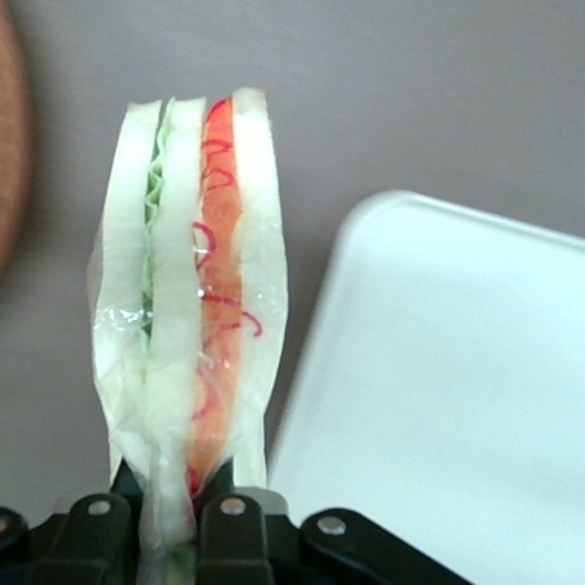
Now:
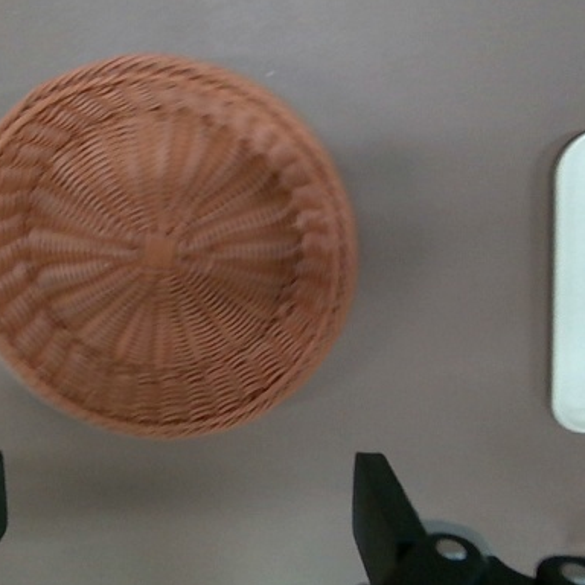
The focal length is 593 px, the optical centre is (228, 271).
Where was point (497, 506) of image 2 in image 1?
out of view
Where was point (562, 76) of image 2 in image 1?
[389, 110]
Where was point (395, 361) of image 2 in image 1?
[64, 401]
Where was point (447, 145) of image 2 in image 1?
hidden
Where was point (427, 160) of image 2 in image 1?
hidden
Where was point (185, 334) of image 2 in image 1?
out of view
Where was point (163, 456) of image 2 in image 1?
out of view
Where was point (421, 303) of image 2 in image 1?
hidden
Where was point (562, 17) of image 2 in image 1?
[412, 33]
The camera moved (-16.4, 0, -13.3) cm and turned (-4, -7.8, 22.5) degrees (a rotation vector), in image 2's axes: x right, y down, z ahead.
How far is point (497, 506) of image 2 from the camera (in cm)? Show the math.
In image 1: out of view, so can't triangulate
Depth by eye ≈ 55.8 cm
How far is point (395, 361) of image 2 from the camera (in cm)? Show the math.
In image 1: (64, 401)
Lens distortion: small
Without the rotation = (64, 401) rotated by (4, 7.8, -22.5) degrees = (200, 392)
Shift in x = 200 - 395 = -195 px
Pixels from centre = 200 - 228 = -28 px
Depth = (focal length × move right - pixels from centre × move ahead) / shift = (593 × (-16.4) - (-28) × (-13.3)) / (-195) = (-9725.2 - 372.4) / (-195) = -10097.6 / (-195) = 51.8 cm
